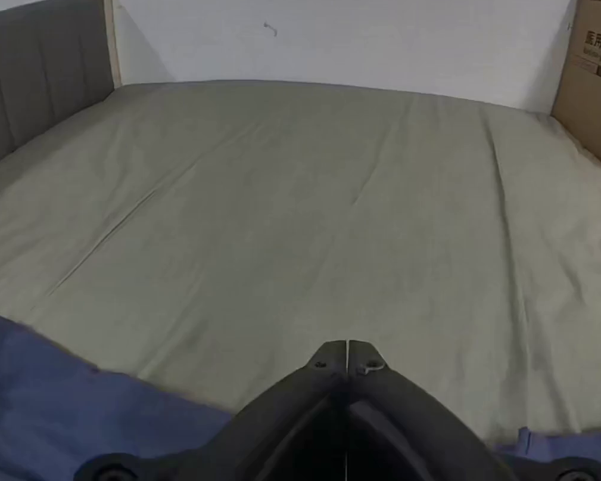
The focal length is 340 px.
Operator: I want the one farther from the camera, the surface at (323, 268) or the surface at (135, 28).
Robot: surface at (135, 28)
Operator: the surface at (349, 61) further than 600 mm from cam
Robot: yes
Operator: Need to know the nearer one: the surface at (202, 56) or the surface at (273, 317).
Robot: surface at (273, 317)
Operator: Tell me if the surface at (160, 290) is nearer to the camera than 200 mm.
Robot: no
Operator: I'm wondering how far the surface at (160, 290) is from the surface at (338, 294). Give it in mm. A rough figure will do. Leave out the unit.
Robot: 183
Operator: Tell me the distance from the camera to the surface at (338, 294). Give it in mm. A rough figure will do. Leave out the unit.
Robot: 331
